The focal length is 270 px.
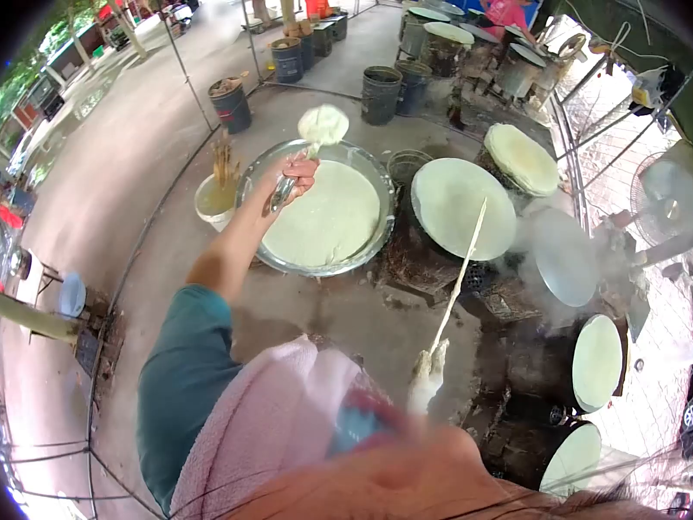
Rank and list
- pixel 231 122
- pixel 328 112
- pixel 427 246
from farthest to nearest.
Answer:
pixel 231 122, pixel 427 246, pixel 328 112

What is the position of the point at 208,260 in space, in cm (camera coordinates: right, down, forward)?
(-20.9, -0.1, 36.5)

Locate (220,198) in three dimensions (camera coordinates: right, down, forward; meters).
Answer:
(-0.558, -0.277, 1.073)

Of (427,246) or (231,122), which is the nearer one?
(427,246)

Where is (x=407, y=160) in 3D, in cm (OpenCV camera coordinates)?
(32.5, -54.7, 135.7)

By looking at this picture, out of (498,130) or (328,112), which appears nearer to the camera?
(328,112)

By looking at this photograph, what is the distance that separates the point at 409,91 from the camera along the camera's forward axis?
5.747 ft

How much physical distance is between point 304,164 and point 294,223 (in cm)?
52.3

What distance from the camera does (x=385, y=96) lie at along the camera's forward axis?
5.478ft

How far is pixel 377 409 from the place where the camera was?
301 millimetres

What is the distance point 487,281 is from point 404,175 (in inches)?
28.73

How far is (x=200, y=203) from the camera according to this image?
1.011 meters

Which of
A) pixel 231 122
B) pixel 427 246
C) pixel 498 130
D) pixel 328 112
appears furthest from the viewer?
pixel 231 122

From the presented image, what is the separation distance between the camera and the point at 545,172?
88.7cm

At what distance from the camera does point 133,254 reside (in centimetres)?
155.8

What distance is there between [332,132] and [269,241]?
0.498 metres

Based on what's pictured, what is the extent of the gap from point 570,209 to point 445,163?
74.92 inches

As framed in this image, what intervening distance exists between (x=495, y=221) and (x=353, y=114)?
1.574m

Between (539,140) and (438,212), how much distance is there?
1.910 metres

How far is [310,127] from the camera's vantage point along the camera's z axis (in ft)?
1.717

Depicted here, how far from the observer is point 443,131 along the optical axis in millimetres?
1952

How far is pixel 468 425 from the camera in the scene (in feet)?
3.979
